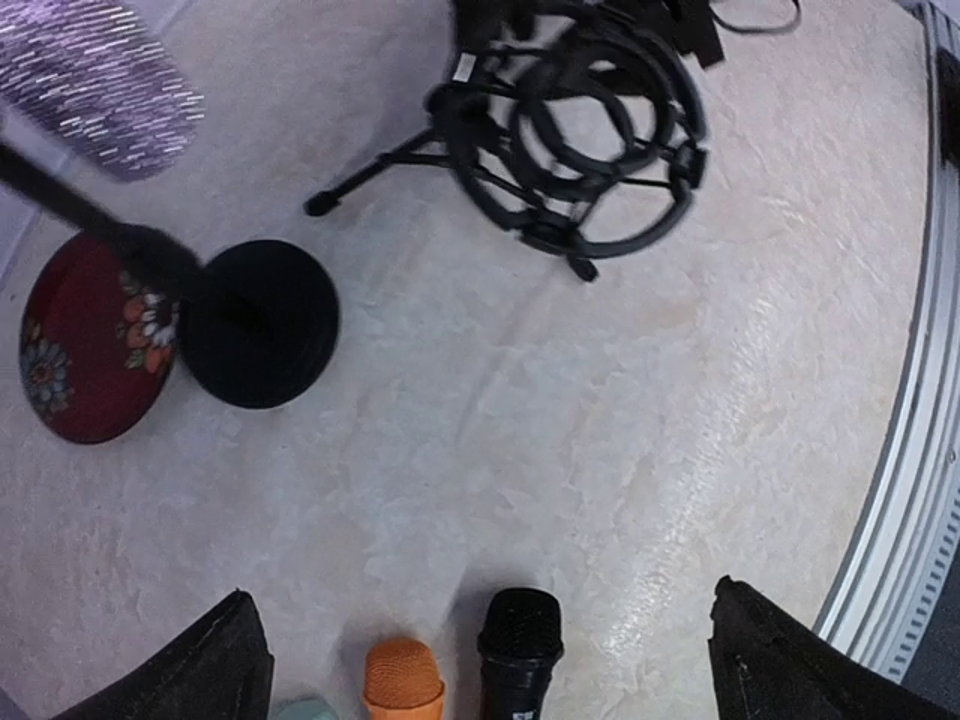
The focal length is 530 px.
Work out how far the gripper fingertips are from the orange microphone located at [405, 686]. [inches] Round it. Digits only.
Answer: 8
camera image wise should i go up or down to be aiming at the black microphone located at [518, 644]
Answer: down
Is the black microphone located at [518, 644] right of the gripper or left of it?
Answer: right
